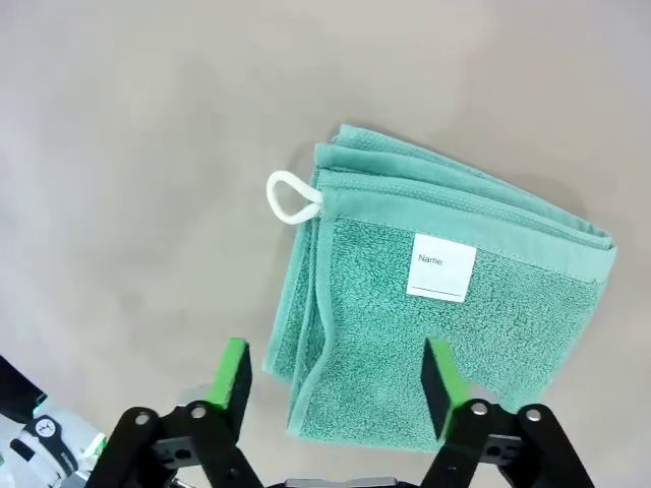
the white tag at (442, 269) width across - 0.03 metres
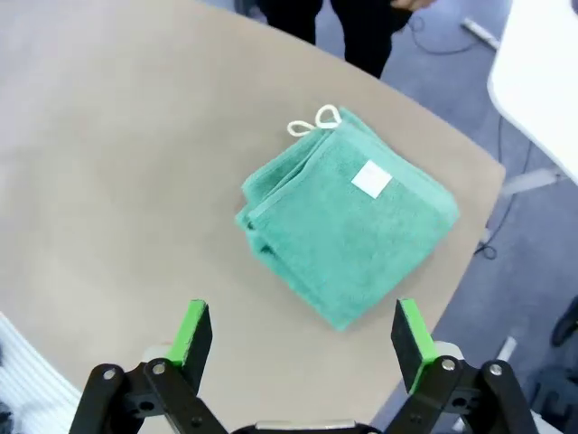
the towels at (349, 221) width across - 0.19 metres
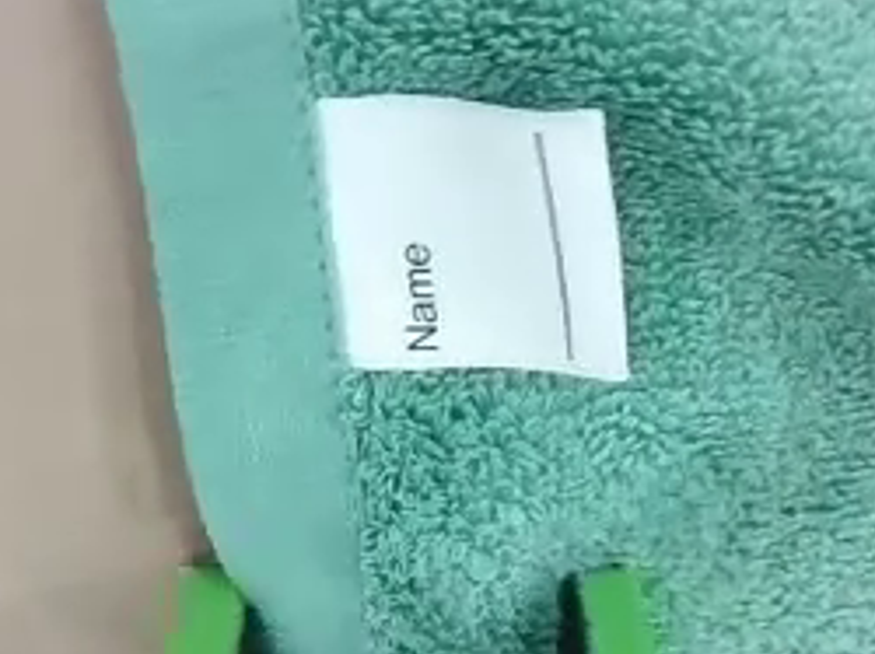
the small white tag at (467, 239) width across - 0.03 metres
